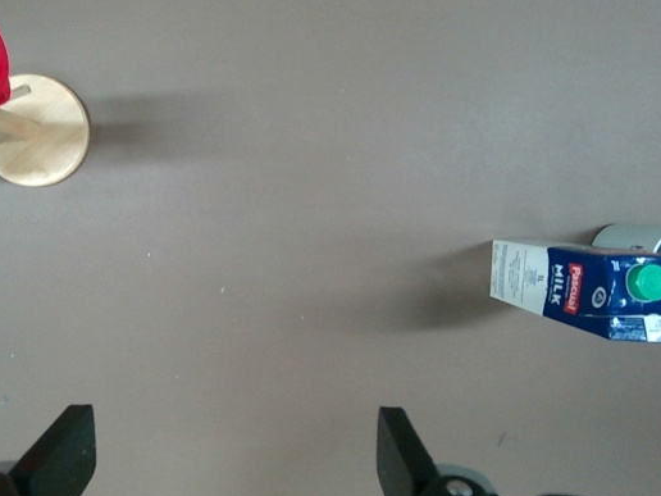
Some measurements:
tip-to-milk at column 589, row 290 offset: Right: 0.300 m / up: 0.002 m / forward: 0.279 m.
